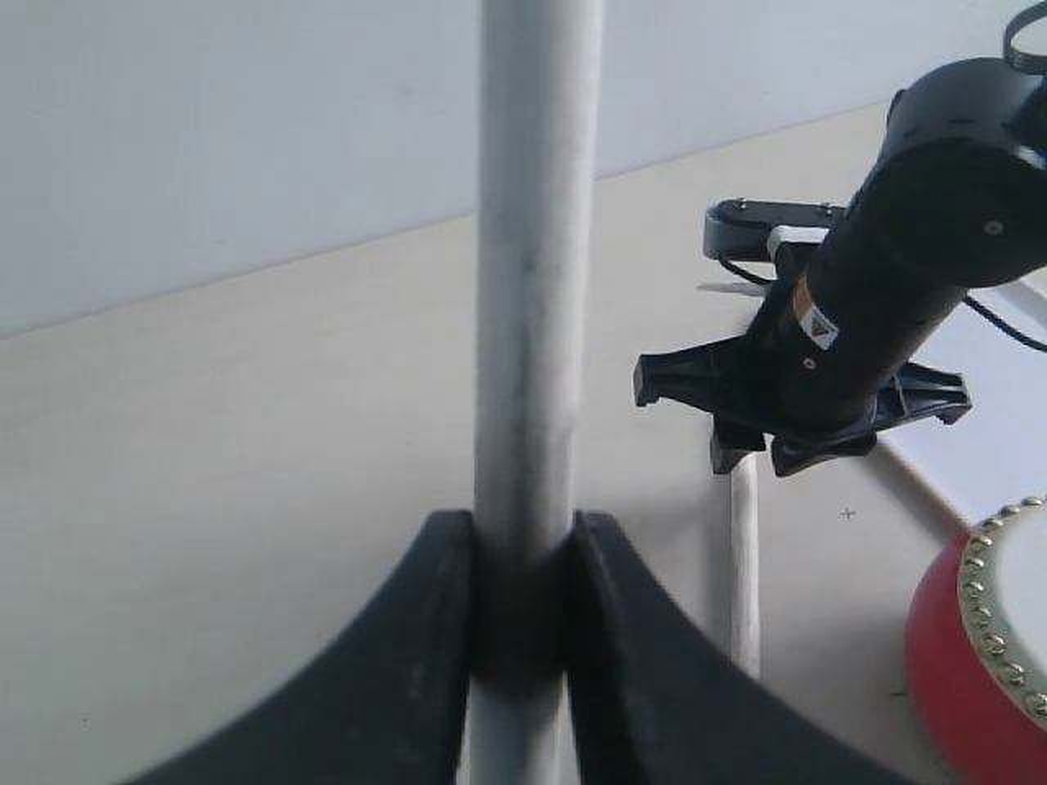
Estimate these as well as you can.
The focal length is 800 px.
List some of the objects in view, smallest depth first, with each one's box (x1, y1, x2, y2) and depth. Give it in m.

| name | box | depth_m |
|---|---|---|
| white stick | [470, 0, 602, 785] | 0.087 |
| red round container | [906, 499, 1047, 785] | 0.330 |
| white stick | [730, 455, 761, 679] | 0.429 |
| white tray | [882, 281, 1047, 523] | 0.502 |

